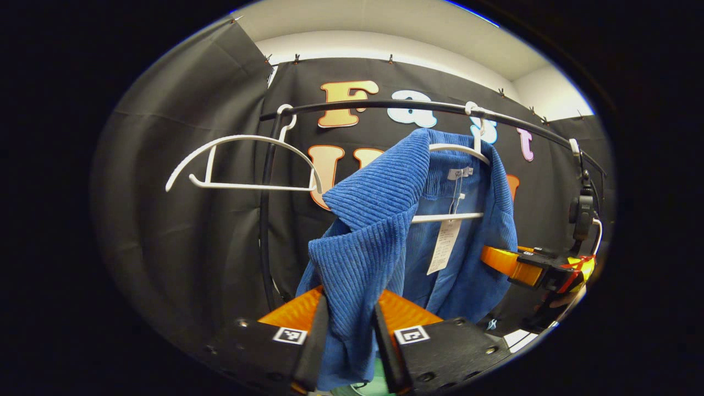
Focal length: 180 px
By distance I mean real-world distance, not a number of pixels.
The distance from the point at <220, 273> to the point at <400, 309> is 0.771 metres.
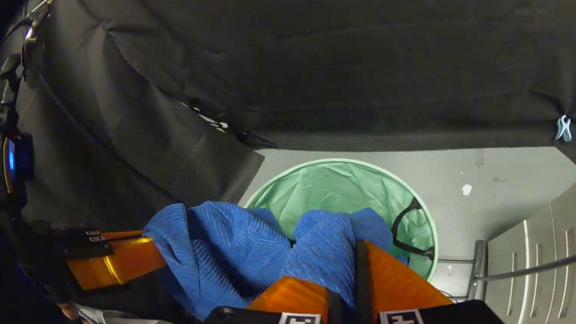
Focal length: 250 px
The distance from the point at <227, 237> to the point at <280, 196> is 0.389 metres.
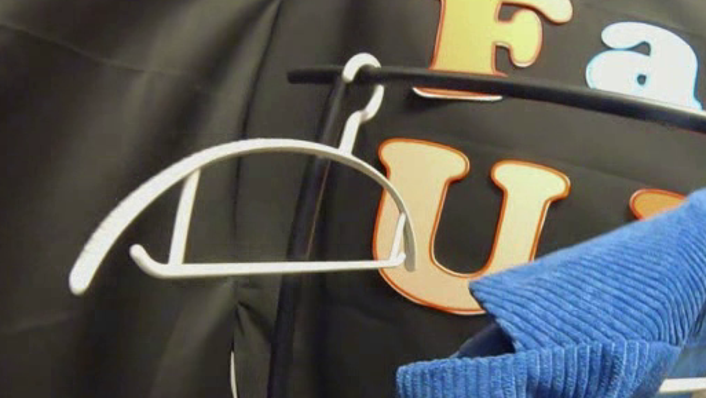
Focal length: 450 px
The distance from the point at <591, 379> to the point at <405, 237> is 0.395 metres.
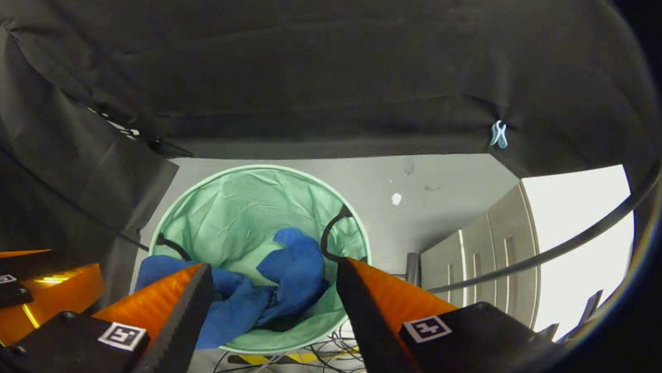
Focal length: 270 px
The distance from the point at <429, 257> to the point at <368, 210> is 0.313 metres.
